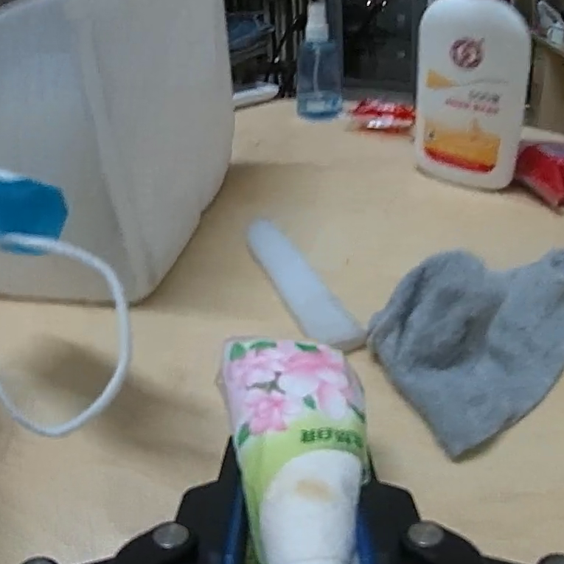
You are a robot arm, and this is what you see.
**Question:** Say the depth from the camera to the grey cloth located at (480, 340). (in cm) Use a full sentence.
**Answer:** The distance from the camera to the grey cloth located at (480, 340) is 16.2 centimetres.

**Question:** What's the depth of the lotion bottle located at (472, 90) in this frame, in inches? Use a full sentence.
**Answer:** The lotion bottle located at (472, 90) lies at roughly 10.2 inches from the camera.

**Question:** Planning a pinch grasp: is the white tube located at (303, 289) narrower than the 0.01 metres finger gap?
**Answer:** No.

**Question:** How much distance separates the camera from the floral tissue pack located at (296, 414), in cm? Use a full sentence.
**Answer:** The floral tissue pack located at (296, 414) has a depth from the camera of 10.0 centimetres.

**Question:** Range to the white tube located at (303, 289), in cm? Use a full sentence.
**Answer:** The z-distance from the camera to the white tube located at (303, 289) is 21.7 centimetres.

